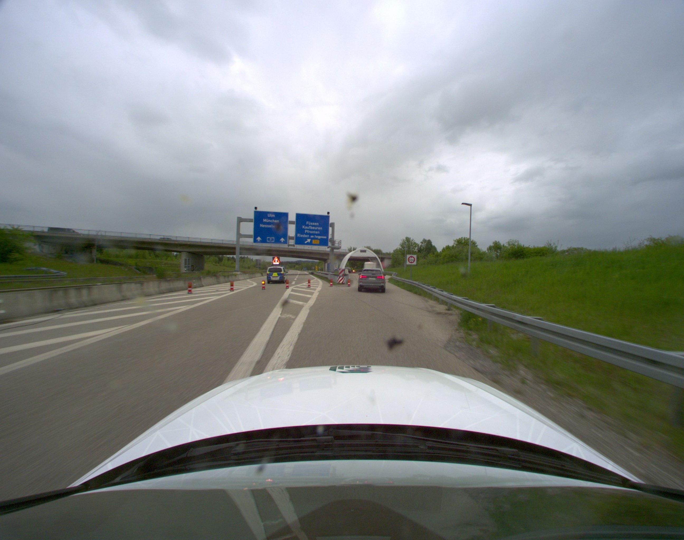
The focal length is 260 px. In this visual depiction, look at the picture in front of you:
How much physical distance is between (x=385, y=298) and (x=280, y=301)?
5.91 m

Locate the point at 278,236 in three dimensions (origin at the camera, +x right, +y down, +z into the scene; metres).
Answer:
(-10.54, -4.86, 39.55)

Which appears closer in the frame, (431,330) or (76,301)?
(431,330)

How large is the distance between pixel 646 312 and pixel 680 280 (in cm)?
470

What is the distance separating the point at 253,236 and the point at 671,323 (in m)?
40.0

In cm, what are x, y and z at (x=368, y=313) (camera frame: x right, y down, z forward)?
(74, 153, 880)

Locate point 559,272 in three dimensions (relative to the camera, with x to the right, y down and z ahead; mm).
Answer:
(11632, 231, 13984)

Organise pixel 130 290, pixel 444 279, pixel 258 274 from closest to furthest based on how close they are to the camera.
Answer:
pixel 130 290
pixel 444 279
pixel 258 274

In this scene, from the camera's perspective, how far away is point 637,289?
845 cm

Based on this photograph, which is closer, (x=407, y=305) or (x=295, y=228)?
(x=407, y=305)

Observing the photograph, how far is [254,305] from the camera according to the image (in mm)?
10900

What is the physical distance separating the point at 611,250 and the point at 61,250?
287 ft

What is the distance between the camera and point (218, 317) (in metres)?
8.28

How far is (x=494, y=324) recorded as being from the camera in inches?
255

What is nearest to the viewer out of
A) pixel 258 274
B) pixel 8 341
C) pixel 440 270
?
pixel 8 341

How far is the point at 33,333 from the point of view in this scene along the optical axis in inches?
245

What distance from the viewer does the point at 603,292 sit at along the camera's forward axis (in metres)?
8.83

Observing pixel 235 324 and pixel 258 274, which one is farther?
pixel 258 274

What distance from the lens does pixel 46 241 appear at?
5097 cm

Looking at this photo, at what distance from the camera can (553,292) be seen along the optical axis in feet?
33.3

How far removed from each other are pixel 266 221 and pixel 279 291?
942 inches

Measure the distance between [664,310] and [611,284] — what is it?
12.7 ft

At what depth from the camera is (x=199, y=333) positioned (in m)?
6.15
